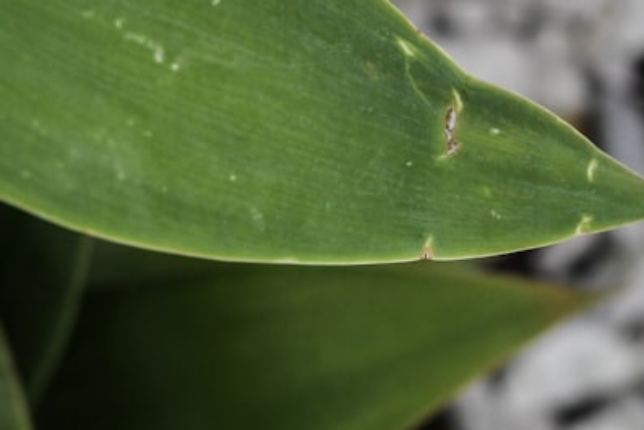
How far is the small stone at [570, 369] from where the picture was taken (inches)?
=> It's about 18.1 in away.
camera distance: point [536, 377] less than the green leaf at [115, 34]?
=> Nope.
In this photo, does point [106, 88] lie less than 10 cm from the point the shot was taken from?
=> Nope.
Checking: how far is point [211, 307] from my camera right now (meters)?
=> About 0.358 m from the camera.
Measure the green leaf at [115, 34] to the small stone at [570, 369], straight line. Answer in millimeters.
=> My estimate is 197 mm.
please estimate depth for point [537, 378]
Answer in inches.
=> Estimated at 18.1 in.
